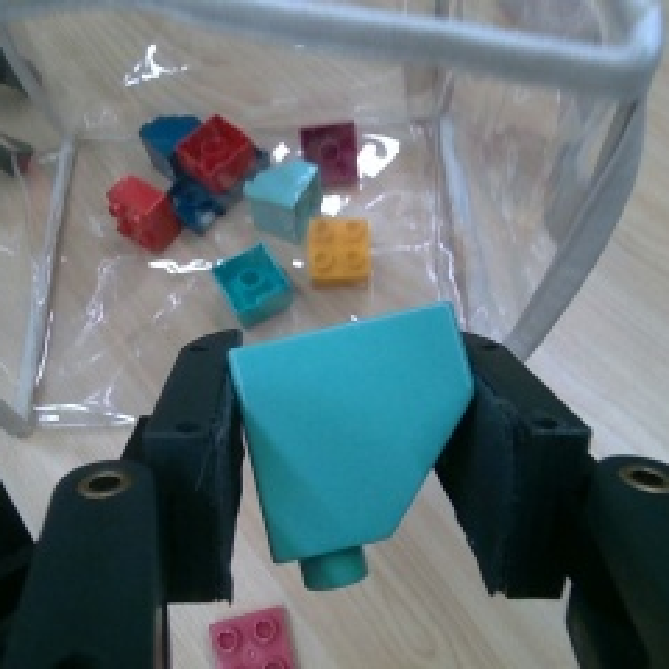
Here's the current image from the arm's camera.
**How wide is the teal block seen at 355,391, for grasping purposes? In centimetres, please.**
Maybe 3 cm.

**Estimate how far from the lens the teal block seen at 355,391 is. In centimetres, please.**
Depth: 8 cm.

